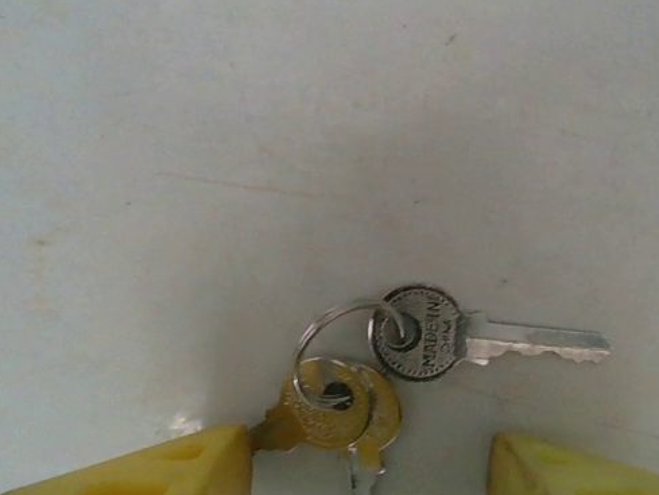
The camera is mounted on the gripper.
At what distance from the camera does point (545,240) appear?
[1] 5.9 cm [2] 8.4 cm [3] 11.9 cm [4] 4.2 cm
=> 2
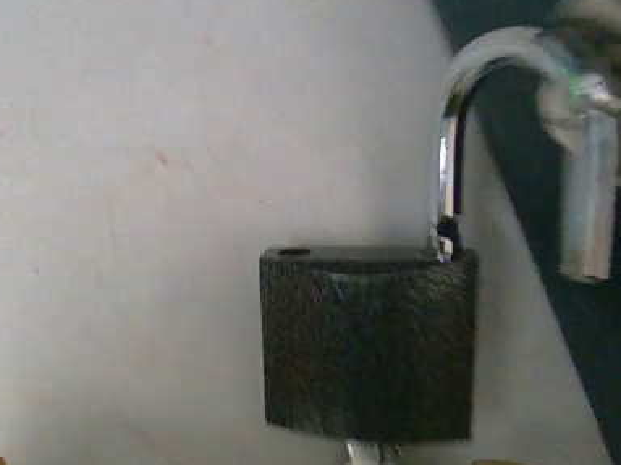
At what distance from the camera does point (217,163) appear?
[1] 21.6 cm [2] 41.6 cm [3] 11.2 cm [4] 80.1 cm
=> 3
